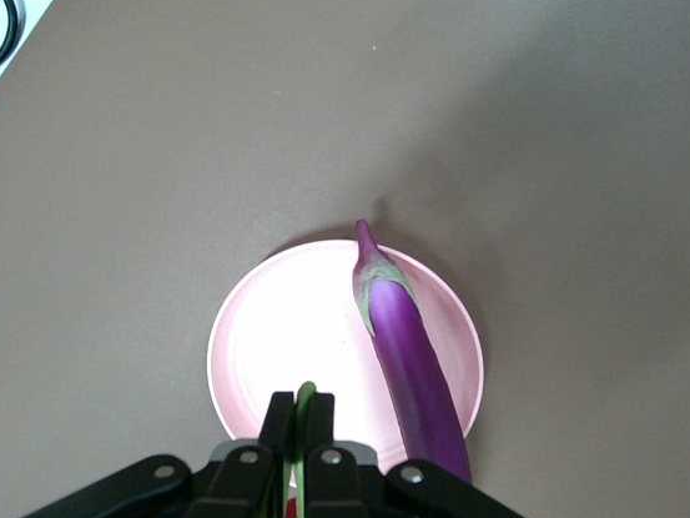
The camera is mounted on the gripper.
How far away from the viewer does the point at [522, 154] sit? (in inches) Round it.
Approximately 13 inches.
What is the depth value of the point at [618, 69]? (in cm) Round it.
Approximately 32 centimeters.
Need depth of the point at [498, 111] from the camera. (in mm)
Approximately 326 millimeters.
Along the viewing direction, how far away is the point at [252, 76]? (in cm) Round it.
Approximately 33 centimeters.
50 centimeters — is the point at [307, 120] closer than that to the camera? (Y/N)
Y.
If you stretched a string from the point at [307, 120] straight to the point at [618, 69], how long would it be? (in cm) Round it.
Approximately 21 centimeters.
